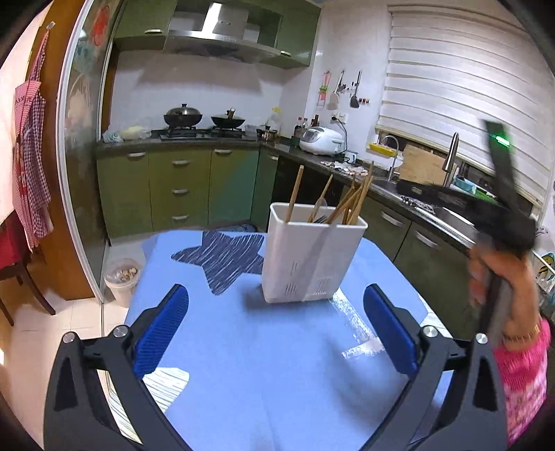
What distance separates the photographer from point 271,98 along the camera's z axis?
201.1cm

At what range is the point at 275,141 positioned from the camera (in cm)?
187.5

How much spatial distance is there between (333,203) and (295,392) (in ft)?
3.285

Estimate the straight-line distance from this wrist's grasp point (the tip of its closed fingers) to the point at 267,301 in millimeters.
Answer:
235

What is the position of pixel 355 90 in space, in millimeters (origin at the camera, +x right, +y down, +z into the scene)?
(658, -1126, 1392)

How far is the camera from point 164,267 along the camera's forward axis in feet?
1.220

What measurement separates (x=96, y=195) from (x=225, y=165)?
3.342ft

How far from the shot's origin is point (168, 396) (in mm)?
171

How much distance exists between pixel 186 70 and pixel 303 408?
2.219m

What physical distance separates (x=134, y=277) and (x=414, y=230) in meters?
1.390

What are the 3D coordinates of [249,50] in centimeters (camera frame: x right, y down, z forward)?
(-20.9, -145.9, 130.4)

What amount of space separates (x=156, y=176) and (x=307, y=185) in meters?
1.050

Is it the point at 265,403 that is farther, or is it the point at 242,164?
the point at 242,164

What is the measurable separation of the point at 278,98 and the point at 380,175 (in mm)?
1473

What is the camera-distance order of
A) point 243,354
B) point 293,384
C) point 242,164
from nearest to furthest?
1. point 293,384
2. point 243,354
3. point 242,164

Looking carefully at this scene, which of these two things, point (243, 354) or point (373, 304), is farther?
point (243, 354)

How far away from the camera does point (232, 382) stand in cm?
21.2

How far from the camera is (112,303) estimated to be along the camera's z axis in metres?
0.945

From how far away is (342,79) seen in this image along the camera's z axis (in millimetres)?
1467

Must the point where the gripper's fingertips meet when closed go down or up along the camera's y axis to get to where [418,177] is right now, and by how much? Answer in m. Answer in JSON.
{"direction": "up", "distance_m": 0.350}

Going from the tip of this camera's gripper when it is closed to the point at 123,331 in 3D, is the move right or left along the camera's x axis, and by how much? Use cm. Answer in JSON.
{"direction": "left", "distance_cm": 6.1}

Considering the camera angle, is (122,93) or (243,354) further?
(122,93)

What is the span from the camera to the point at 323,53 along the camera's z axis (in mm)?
1537

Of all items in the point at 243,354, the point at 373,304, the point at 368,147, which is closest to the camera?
the point at 373,304

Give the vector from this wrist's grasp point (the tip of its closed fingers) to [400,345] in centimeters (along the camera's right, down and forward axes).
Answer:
(5.1, 1.3, -6.5)

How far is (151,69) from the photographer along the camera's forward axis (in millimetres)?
1241

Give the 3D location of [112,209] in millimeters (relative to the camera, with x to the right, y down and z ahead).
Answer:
(-1201, -138, 1233)
